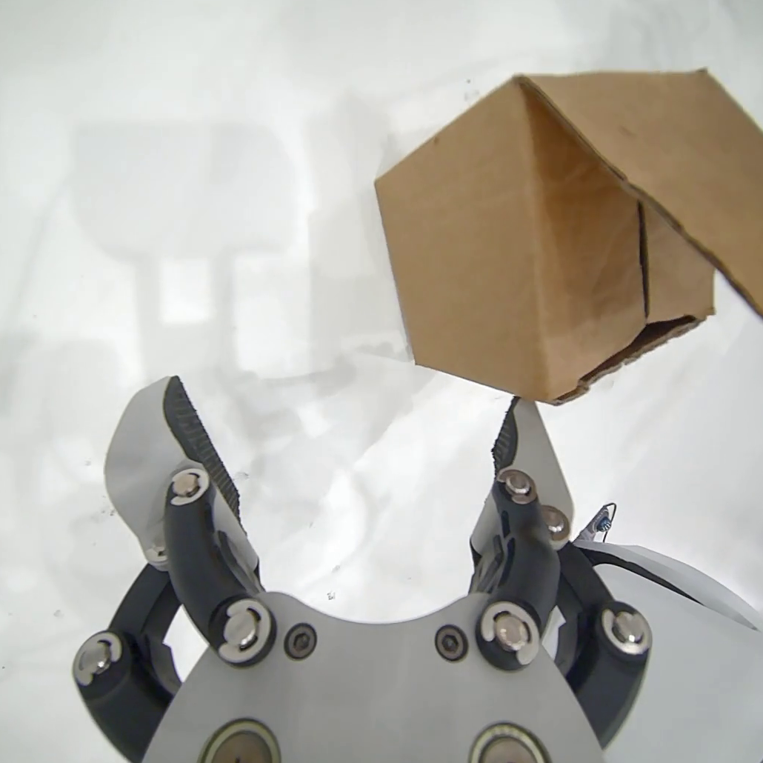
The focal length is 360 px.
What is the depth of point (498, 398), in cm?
20.0
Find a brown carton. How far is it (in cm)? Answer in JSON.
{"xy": [560, 232], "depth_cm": 8.7}
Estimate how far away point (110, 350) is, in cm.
12.2
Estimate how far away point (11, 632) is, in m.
0.131
